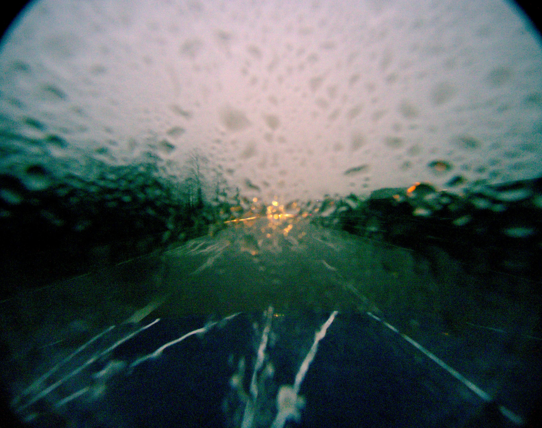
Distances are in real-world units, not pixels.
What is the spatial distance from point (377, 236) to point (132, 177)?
1587cm

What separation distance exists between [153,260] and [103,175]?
129 ft

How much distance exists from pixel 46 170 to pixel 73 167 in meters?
11.8

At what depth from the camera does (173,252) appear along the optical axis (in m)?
9.45

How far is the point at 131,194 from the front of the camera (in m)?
12.7

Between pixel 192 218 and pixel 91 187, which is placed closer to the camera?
pixel 192 218

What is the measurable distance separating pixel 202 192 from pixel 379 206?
4168 cm

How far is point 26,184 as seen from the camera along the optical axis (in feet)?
102

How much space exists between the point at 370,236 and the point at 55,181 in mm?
50903

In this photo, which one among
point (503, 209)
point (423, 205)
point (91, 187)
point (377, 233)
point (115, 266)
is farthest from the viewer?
point (91, 187)

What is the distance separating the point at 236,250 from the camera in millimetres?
9241

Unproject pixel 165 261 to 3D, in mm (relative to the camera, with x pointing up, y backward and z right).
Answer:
(-1788, -7552, -4229)

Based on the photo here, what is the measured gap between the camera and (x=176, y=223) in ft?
83.1

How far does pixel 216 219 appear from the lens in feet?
130

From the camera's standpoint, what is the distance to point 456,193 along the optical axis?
42.8 m

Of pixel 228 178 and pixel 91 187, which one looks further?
pixel 228 178

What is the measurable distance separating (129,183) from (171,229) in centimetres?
1147

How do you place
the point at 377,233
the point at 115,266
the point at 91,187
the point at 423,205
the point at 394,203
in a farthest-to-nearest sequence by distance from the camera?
the point at 91,187 → the point at 394,203 → the point at 423,205 → the point at 377,233 → the point at 115,266

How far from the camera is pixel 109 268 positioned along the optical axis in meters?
6.81

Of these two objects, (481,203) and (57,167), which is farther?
(57,167)

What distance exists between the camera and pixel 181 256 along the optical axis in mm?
8335

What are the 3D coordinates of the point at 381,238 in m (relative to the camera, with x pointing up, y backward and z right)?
(-1.24, -10.42, 5.99)

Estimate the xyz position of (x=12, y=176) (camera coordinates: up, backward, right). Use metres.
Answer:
(5.50, -26.44, -36.08)
